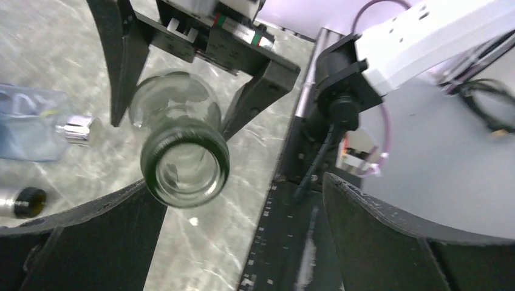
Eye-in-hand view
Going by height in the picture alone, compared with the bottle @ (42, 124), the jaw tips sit lower.
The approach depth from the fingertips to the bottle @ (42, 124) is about 9.5 cm.
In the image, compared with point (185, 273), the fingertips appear higher.
